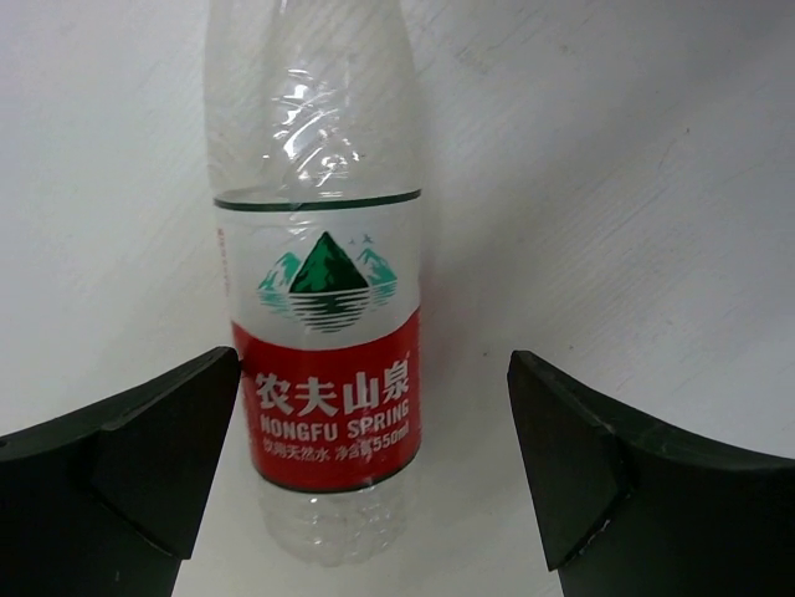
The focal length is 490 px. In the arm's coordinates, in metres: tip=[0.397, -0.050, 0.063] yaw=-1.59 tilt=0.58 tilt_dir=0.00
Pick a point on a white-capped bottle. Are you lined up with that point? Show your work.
White-capped bottle: pixel (311, 92)
Spot straight below the gripper: (370, 358)
Error right in the picture ≈ -0.023 m
Error up in the picture ≈ 0.080 m
Picture right, in the arm's axes = (cos(yaw), sin(yaw)) = (cos(-1.59), sin(-1.59)) = (-0.019, -1.000)
Picture up, in the arm's axes = (-sin(yaw), cos(yaw)) = (1.000, -0.019)
Move = error right · picture right + error up · picture up = -0.023 · (-0.019, -1.000) + 0.080 · (1.000, -0.019) = (0.080, 0.021) m
Target = tip + move = (0.397, -0.050) + (0.080, 0.021) = (0.477, -0.029) m
Distance to move = √(0.080² + 0.021²) = 0.083 m
Lined up (within 0.02 m)? 0.083 ≥ 0.02, so no
